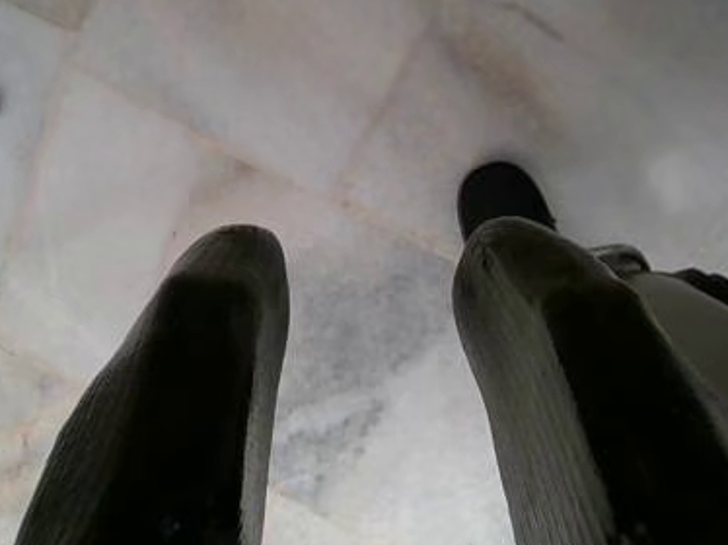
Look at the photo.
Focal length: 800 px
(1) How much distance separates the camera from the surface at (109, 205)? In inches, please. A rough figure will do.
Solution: 27 in.
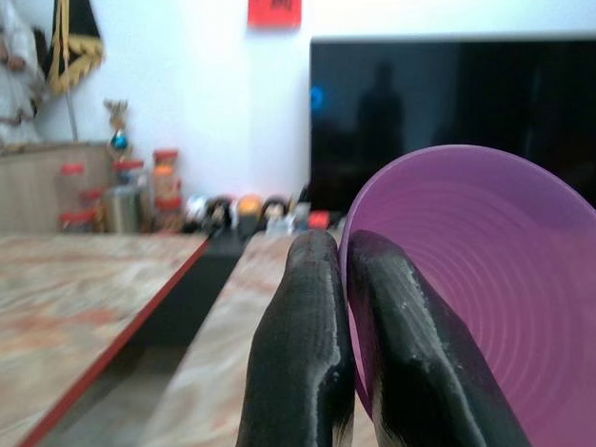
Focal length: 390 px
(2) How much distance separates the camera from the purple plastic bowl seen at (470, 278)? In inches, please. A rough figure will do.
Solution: 6 in.
